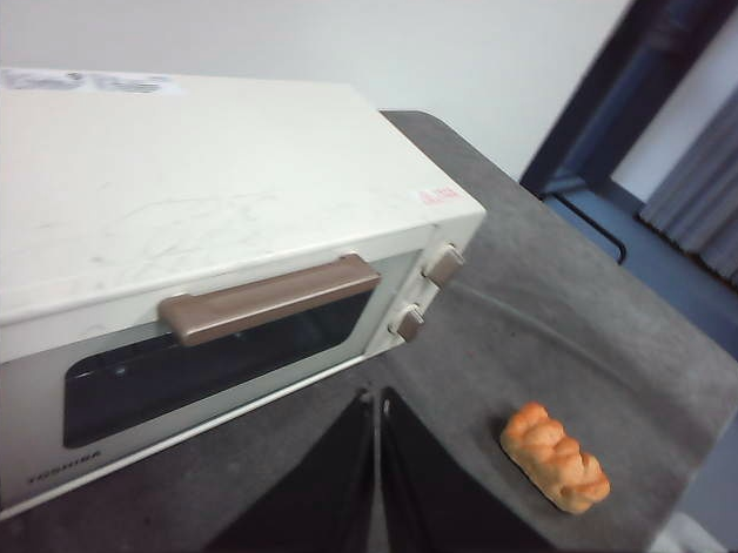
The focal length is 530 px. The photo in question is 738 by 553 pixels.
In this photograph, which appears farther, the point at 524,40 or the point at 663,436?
the point at 524,40

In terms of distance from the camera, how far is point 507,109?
4.651ft

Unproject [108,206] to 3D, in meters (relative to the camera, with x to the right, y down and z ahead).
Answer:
(-0.137, -0.037, 0.286)

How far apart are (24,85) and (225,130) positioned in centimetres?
12.4

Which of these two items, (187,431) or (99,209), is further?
(187,431)

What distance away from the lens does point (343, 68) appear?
3.119 feet

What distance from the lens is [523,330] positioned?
0.70 metres

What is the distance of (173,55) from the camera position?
0.73 meters

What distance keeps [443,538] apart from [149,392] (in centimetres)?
31.5

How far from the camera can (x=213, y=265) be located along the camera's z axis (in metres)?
0.28

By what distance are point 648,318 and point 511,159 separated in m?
0.89

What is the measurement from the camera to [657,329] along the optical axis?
2.744 feet

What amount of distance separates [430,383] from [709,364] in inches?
20.22

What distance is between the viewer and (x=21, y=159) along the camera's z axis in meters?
0.29

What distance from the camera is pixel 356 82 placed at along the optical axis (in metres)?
1.00

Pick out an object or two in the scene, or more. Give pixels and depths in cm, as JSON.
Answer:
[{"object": "bread", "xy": [552, 457], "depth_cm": 49.7}]

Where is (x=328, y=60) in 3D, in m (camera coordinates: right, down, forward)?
(-0.069, -0.369, 0.914)

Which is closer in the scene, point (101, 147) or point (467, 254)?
point (101, 147)
